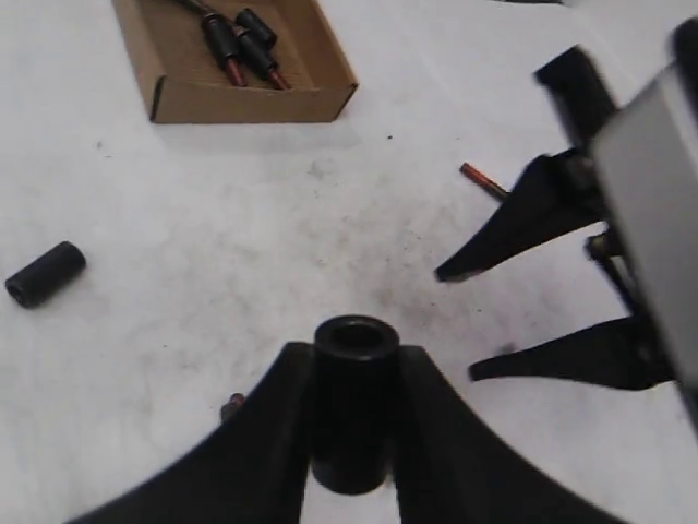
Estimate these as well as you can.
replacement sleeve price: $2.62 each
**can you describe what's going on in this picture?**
a gripper at the bottom is holding a black cylinder over a pale, smudged surface, and another gripper with dark fingers reaches in from the right. cardboard packaging at the top holds black cylinders and reddish rods, and a few more parts lie around on the surface.

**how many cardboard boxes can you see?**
there's just one cardboard box.

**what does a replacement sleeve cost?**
a replacement sleeve costs $2.62.

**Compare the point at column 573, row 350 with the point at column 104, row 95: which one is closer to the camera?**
The point at column 573, row 350

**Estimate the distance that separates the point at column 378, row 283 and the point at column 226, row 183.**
12.3 centimeters

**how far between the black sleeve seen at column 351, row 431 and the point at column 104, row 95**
32.3 centimeters

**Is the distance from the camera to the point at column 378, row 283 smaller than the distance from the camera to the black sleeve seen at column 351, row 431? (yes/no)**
No

